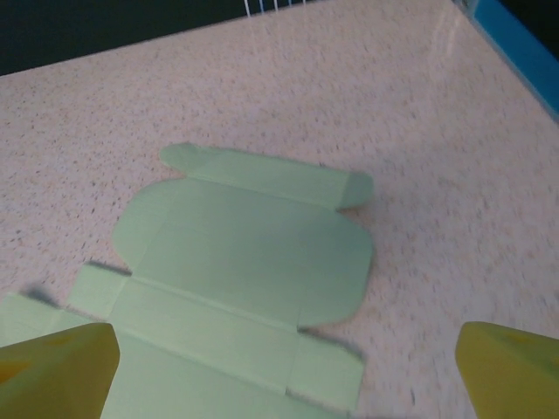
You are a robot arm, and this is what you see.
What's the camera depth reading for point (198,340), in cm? 24.8
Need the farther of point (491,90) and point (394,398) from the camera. point (491,90)
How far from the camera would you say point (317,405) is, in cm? 21.8
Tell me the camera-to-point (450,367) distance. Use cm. 22.0
